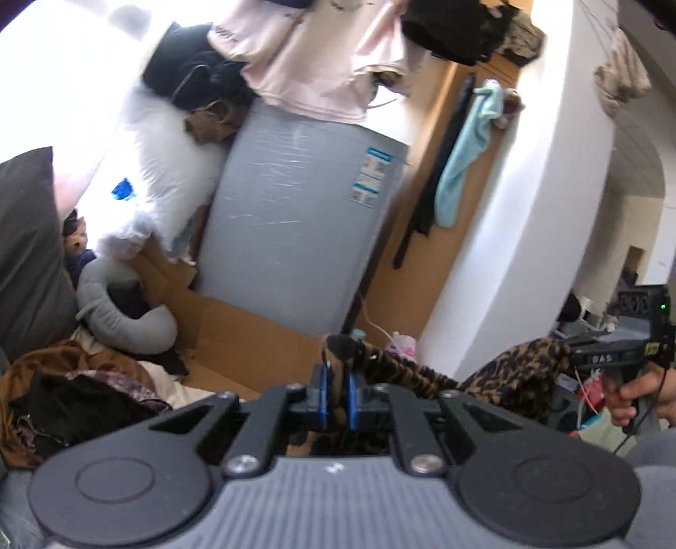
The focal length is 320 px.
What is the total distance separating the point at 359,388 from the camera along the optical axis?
10.6 cm

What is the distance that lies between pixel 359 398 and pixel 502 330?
0.67 m

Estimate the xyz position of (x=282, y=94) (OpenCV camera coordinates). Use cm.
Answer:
(-13.2, -47.8, 62.9)

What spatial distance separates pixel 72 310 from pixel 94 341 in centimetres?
9.8

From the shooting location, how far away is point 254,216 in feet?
2.41

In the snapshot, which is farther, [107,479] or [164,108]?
[164,108]

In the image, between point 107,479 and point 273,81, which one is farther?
point 273,81

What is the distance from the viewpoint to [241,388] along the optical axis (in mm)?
805

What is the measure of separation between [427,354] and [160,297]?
2.517 feet

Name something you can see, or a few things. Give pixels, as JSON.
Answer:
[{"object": "leopard-print garment", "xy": [519, 375]}]

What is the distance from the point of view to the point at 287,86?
62.2cm

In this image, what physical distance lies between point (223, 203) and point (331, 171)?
0.910 ft

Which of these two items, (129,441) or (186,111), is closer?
(129,441)

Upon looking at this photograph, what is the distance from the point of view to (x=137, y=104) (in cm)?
55.9

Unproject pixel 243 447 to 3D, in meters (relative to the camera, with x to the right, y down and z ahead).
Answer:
(-0.021, 0.035, 0.063)

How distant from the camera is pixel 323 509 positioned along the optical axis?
45 mm

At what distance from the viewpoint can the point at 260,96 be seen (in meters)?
0.64

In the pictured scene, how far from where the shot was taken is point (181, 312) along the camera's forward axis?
2.488ft
